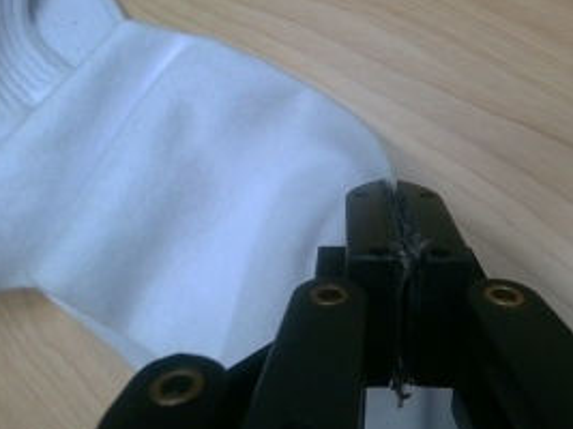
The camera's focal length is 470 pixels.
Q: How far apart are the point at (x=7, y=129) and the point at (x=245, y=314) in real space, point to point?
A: About 10.6 cm.
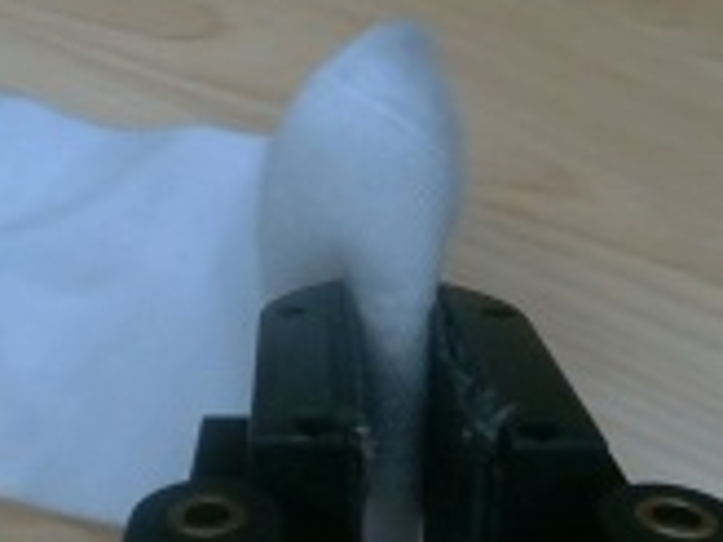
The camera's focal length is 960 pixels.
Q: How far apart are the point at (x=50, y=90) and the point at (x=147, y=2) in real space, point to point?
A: About 3.2 cm.
